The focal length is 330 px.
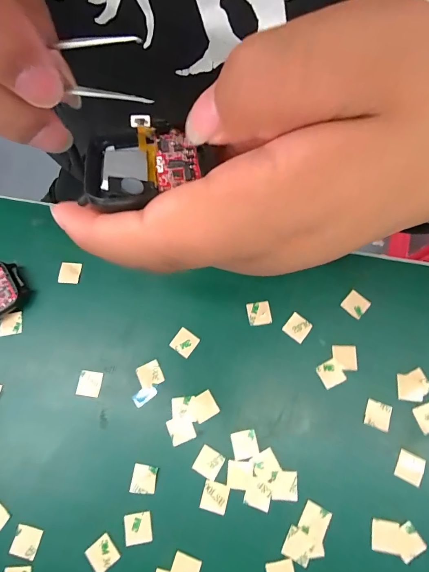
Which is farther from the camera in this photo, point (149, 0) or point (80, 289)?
point (80, 289)

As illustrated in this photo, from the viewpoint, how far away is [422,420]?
0.670 ft

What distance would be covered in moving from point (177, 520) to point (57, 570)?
0.239 feet

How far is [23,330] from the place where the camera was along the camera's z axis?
0.747 ft

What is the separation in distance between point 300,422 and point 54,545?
0.162m

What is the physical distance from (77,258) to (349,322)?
200 mm

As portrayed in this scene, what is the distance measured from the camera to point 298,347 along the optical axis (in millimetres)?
220

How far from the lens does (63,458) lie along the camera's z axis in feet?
0.671

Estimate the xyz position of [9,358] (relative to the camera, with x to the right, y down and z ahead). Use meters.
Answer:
(-0.139, 0.049, 0.222)

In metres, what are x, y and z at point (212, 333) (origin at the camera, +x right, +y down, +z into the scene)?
(-0.001, 0.033, 0.224)

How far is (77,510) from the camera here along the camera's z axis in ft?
0.644

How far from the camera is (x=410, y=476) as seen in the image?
0.642ft

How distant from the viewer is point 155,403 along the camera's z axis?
212 mm

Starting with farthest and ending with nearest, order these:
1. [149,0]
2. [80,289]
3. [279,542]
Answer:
[80,289] > [279,542] > [149,0]

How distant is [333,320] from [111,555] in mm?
197

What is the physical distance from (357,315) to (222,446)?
0.409ft

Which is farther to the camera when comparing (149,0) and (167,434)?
(167,434)

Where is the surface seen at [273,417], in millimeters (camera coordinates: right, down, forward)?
(37, 84, 208)

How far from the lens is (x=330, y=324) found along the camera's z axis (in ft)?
0.734

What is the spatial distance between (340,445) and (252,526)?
2.78 inches

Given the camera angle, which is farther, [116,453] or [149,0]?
[116,453]

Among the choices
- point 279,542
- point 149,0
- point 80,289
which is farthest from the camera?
point 80,289

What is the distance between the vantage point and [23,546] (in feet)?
0.626
